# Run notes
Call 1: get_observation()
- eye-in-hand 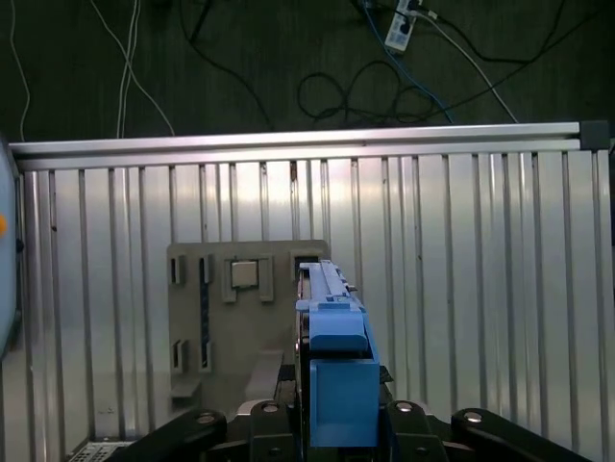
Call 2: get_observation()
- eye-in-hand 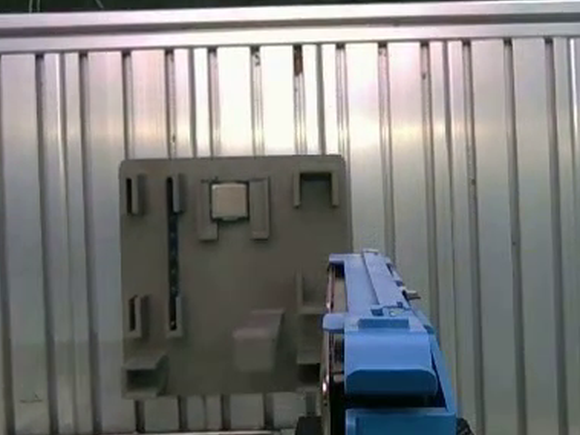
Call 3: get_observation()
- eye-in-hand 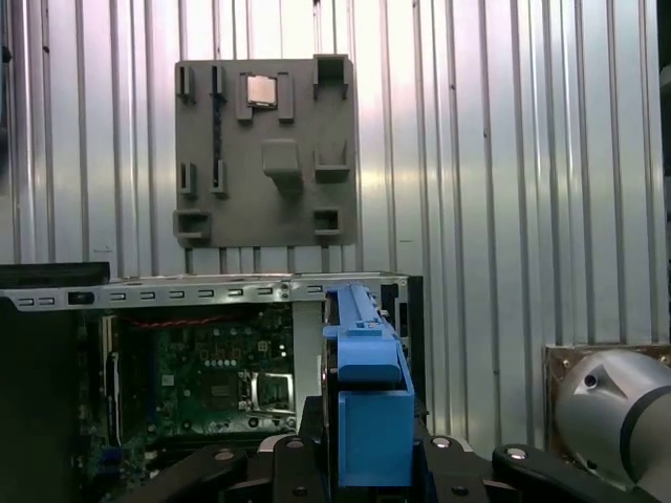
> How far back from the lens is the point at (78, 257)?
19.0 in
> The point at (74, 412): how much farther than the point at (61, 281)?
4.9 in
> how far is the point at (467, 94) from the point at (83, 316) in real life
20.3 in
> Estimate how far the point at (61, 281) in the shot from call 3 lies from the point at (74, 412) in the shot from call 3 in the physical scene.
8.2 in
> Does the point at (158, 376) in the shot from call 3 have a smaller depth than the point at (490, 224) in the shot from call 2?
yes
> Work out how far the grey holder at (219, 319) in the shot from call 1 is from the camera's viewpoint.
19.4 in
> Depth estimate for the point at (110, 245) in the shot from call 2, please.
22.7 in
